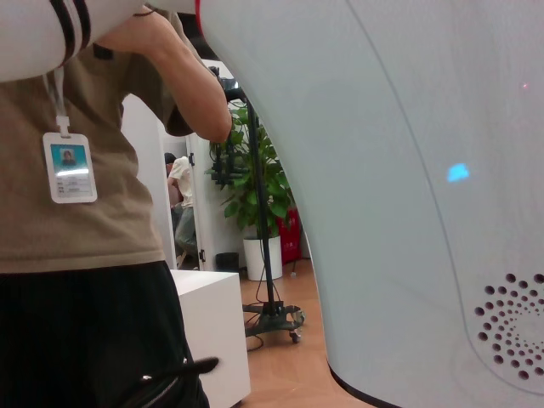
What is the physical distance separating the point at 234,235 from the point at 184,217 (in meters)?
0.55

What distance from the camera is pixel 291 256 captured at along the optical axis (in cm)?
438.4

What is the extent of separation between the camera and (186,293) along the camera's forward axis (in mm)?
2031

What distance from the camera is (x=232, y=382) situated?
2240mm

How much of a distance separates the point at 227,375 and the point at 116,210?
1560 millimetres

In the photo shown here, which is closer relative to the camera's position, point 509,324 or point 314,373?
point 509,324

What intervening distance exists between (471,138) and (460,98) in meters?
0.02

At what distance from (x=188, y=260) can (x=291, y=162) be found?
14.508ft

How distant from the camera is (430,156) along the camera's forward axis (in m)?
0.21

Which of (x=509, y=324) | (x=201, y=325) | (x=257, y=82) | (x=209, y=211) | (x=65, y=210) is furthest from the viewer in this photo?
(x=209, y=211)

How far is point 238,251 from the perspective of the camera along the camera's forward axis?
4.37 metres

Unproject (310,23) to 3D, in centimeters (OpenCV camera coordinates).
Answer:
(2.0, -8.4, 23.9)

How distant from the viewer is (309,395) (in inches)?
89.87

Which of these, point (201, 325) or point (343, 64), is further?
point (201, 325)

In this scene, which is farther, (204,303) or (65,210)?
(204,303)

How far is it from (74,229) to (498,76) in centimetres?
71.2

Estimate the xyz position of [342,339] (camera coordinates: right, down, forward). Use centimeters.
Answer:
(3.9, 6.7, 26.2)

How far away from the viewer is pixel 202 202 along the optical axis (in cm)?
422.1

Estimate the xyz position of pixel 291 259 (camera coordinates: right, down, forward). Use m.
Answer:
(0.217, 0.452, 4.393)

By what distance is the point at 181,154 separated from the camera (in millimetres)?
4698

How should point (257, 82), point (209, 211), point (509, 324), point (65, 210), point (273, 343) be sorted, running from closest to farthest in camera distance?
point (509, 324), point (257, 82), point (65, 210), point (273, 343), point (209, 211)

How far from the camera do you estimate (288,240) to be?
14.237ft

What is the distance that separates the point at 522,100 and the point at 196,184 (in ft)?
13.38
